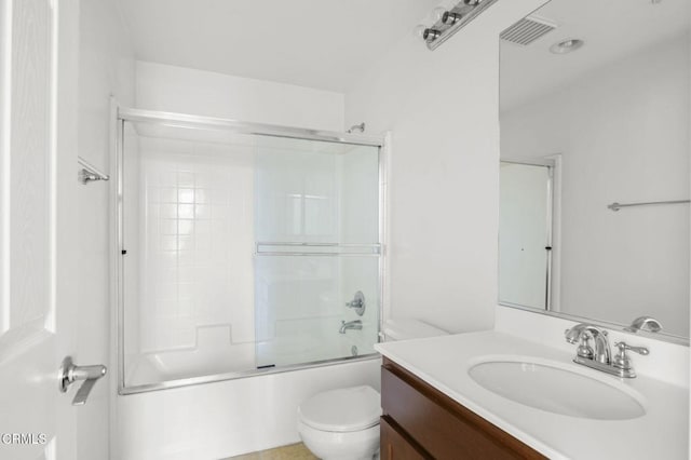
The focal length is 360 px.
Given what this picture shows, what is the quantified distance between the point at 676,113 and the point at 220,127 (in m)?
1.91

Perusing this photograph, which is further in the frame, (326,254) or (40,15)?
(326,254)

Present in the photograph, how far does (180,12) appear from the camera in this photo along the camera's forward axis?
6.50 ft

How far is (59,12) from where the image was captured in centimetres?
66

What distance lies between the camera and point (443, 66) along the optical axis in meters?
1.80

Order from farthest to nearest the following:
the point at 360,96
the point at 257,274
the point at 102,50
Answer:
the point at 360,96, the point at 257,274, the point at 102,50

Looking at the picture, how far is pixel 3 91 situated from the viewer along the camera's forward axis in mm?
464

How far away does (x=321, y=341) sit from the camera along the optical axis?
88.8 inches

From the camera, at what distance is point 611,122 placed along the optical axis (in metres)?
1.06

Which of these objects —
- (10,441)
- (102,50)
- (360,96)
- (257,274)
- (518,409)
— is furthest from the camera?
(360,96)

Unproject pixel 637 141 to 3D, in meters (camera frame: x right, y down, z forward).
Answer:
(0.82, -0.25, 1.00)

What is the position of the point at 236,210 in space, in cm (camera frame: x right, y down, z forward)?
(-90, -17, 295)

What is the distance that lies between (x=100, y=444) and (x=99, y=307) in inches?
23.7

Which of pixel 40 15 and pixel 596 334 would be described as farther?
pixel 596 334

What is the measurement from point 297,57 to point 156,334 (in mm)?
2290

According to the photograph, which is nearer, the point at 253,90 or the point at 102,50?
the point at 102,50

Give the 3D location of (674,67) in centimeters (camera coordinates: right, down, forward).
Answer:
(85, -42, 92)

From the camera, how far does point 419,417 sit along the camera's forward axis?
3.25ft

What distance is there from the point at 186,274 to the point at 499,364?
2.43m

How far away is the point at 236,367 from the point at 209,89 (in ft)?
7.14

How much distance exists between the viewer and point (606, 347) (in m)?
0.99

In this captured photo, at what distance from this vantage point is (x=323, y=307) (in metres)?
2.28

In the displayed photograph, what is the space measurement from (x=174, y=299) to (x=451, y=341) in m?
2.29
